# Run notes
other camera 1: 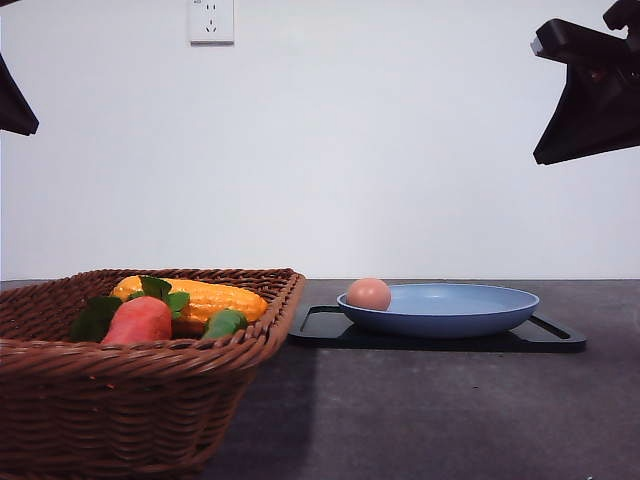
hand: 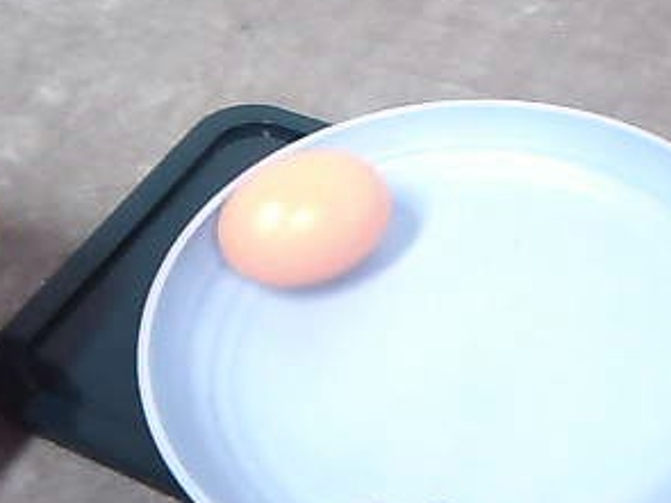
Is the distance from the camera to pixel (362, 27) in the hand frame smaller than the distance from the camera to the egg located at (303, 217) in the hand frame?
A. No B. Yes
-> A
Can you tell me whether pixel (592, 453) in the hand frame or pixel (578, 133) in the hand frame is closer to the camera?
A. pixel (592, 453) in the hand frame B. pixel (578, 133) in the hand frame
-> A
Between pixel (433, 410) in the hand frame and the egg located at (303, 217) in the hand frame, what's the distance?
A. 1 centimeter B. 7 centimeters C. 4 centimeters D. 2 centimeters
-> B
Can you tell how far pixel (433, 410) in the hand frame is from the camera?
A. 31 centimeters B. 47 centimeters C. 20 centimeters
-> A
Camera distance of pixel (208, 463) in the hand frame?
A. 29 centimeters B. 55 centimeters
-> A
